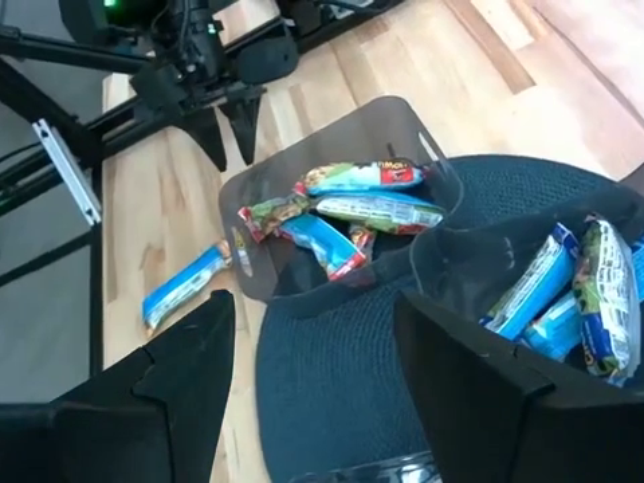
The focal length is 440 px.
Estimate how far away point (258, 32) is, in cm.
60.8
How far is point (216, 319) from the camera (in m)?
0.09
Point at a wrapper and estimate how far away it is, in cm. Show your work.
Location: (548, 274)
Endpoints: (524, 276), (552, 299)
Size in the image = sqrt((552 - 524)**2 + (299 - 276)**2) = 36 px
Real size ~ 2.5 cm
Depth = focal length * real size / size in the image = 440 * 2.5 / 36 = 30.6 cm
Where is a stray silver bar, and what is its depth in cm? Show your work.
Location: (57, 148)
Endpoints: (39, 119), (99, 221)
Size in the image = sqrt((99 - 39)**2 + (221 - 119)**2) = 118 px
Real size ~ 15.3 cm
Depth = focal length * real size / size in the image = 440 * 15.3 / 118 = 57.1 cm
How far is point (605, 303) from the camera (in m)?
0.29
